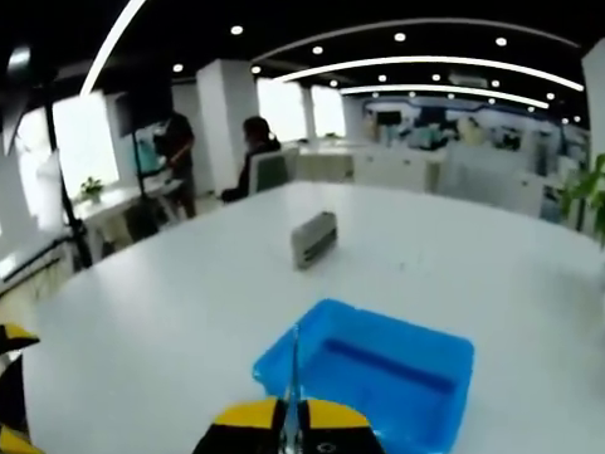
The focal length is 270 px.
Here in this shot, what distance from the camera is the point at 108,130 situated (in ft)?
11.375

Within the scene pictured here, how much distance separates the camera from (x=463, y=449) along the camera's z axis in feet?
0.442

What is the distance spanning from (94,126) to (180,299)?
470.1cm

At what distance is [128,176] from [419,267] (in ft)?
15.827

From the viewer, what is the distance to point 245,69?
3.995m

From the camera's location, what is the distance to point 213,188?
4.991m

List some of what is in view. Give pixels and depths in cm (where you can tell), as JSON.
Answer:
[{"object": "container", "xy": [388, 375], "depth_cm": 22.9}, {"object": "tweezers", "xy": [296, 367]}]

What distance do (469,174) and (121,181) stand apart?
15.693 feet

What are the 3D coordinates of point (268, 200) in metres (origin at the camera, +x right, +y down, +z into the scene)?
(-0.120, -0.095, 0.946)

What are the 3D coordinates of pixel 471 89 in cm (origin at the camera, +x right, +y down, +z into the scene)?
(356.2, -307.9, 433.0)

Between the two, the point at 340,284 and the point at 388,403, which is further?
the point at 340,284

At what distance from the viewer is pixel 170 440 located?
164 mm

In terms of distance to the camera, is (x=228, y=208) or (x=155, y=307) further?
(x=228, y=208)

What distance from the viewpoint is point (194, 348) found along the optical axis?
28.6 cm

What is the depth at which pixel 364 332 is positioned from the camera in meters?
0.257

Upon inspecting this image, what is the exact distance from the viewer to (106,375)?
0.233 m

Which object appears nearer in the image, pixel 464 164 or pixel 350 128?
pixel 464 164

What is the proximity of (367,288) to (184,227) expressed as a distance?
607 millimetres
